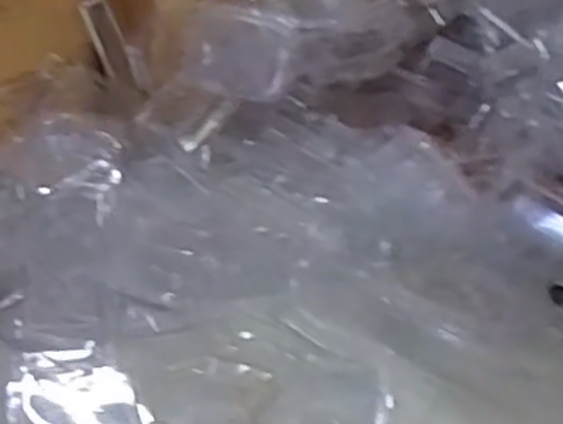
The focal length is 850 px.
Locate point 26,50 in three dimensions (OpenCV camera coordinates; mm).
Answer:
(-218, -138, 718)

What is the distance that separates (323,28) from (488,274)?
0.862 feet

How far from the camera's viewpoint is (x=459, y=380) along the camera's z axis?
62.0 centimetres

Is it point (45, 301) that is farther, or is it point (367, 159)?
point (367, 159)

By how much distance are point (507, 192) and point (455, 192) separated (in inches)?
1.76

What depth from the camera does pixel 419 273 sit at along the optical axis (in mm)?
705

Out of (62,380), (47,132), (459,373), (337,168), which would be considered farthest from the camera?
(337,168)

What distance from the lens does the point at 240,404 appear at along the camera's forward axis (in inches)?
22.56

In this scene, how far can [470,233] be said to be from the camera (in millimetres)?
750

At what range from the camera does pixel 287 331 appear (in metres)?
0.636

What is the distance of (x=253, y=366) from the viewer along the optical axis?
60.5 cm

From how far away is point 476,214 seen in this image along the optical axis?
76.5cm

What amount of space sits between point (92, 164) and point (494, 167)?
350 mm

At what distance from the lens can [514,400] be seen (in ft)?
1.988

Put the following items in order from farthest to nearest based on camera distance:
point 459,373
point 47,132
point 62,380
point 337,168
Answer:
point 337,168 > point 47,132 > point 459,373 > point 62,380

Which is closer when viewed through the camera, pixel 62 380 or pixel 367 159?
pixel 62 380

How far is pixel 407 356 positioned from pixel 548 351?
0.357ft

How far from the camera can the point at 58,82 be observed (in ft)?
2.441

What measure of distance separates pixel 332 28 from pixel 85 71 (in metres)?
0.226

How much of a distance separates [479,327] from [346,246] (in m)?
0.126

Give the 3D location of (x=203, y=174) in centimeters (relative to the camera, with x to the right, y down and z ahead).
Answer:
(-6.9, -3.3, 75.4)

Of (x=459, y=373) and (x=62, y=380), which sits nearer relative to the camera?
(x=62, y=380)

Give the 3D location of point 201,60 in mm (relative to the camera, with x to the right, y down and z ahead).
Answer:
(-75, -141, 796)
